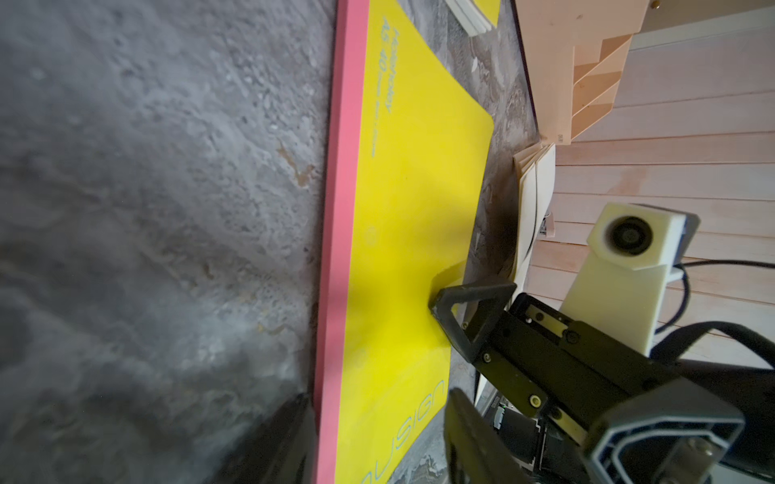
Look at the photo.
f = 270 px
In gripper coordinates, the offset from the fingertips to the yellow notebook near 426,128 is 2.3 cm right, 7.7 cm up and 8.2 cm forward.
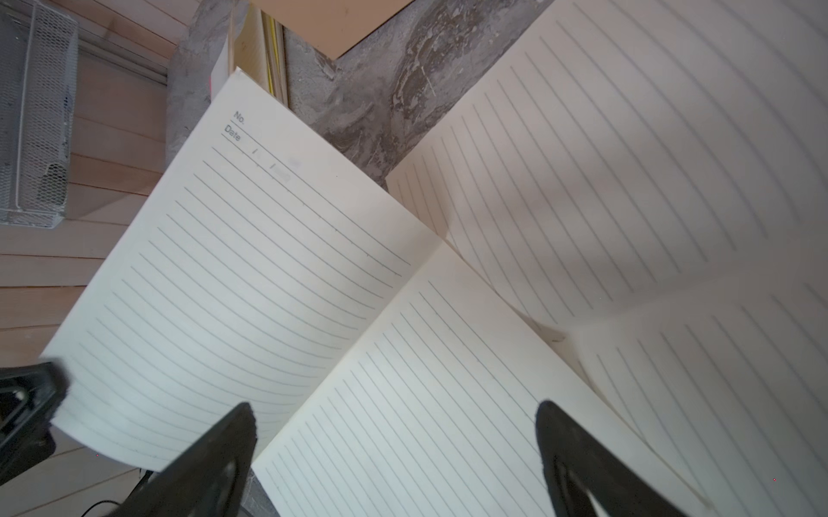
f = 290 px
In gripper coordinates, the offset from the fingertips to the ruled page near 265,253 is 7.4 cm left, 1.7 cm up and 8.0 cm forward.
